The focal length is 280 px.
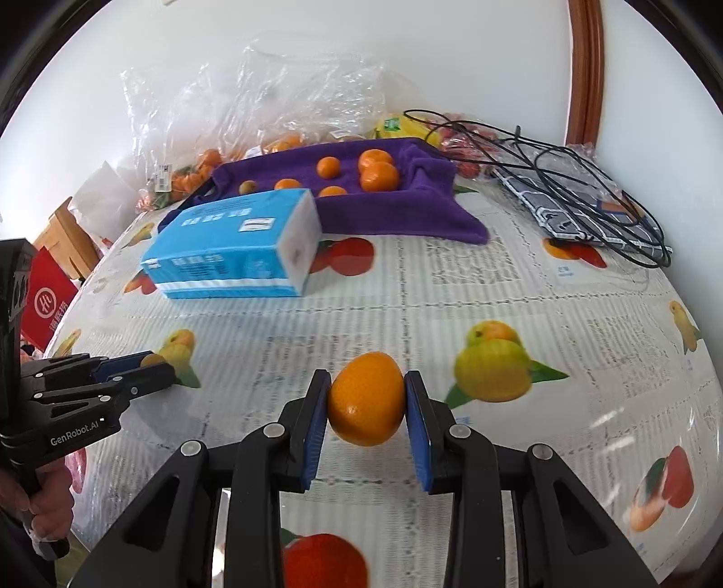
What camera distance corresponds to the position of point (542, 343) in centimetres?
16.5

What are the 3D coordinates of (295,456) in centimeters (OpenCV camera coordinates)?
(-2.0, 4.1, 6.8)

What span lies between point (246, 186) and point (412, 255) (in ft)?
0.881

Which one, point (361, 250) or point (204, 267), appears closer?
point (204, 267)

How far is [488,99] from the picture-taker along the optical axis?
0.398 m

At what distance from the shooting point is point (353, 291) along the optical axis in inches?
8.46

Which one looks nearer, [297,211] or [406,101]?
[297,211]

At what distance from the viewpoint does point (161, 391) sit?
0.527 ft

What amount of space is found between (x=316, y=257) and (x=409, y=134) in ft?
0.952

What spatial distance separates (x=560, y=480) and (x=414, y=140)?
0.410m

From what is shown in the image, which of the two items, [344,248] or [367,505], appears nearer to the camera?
[367,505]

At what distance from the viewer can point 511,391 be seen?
144 millimetres

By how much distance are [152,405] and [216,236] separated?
5.49 inches

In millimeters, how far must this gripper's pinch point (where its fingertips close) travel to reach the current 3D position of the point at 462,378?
62

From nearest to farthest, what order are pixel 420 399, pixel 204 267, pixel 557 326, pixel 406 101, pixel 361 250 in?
pixel 420 399 < pixel 557 326 < pixel 204 267 < pixel 361 250 < pixel 406 101

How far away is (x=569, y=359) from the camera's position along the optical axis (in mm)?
152

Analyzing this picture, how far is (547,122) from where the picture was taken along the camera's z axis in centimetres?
40.6

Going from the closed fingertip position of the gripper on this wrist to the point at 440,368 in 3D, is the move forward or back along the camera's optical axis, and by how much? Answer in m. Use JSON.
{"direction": "forward", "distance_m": 0.035}

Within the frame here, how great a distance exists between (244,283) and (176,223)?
0.108 metres

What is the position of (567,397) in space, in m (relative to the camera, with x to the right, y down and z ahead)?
(0.124, 0.055, 0.133)

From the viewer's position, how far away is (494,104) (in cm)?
40.3

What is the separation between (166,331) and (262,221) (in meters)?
0.138

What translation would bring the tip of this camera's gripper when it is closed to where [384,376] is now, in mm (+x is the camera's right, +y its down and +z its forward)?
(6, -10, -26)

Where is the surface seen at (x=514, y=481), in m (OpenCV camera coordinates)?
(0.043, 0.051, 0.061)

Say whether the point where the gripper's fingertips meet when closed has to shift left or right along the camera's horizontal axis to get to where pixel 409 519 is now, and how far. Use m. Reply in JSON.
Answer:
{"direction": "right", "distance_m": 0.020}

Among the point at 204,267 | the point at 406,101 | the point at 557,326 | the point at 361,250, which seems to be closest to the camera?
the point at 557,326

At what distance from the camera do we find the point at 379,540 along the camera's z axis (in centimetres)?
10.2
